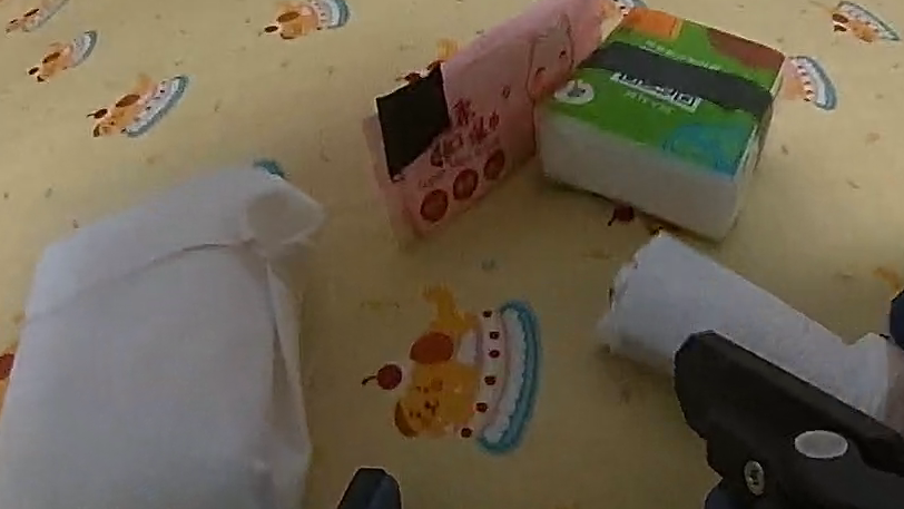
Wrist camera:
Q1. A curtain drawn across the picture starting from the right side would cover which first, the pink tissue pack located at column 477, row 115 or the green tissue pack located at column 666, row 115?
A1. the green tissue pack

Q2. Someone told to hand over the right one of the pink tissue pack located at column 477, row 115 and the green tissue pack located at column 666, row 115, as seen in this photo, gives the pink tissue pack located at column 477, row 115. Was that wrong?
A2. yes

